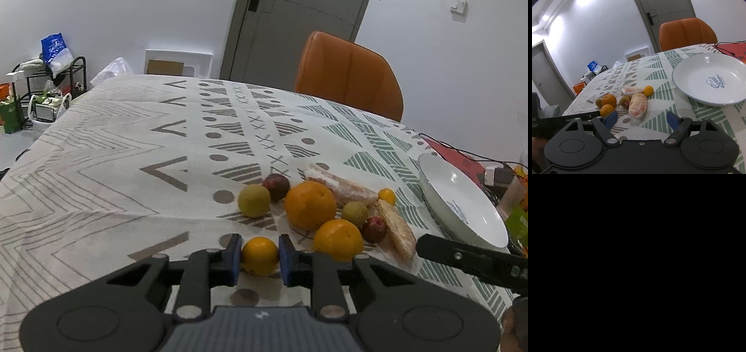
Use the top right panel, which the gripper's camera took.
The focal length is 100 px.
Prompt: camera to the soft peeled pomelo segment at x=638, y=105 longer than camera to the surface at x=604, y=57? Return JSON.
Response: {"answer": false}

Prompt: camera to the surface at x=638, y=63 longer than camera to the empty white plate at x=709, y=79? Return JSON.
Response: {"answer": true}

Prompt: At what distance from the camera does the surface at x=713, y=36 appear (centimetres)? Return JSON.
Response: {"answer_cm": 50.9}

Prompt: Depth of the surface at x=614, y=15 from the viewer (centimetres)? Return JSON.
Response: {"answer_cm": 127.6}

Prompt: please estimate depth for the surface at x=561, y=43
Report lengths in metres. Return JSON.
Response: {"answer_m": 1.571}

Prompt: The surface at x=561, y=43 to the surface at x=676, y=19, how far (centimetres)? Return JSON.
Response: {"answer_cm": 242.7}

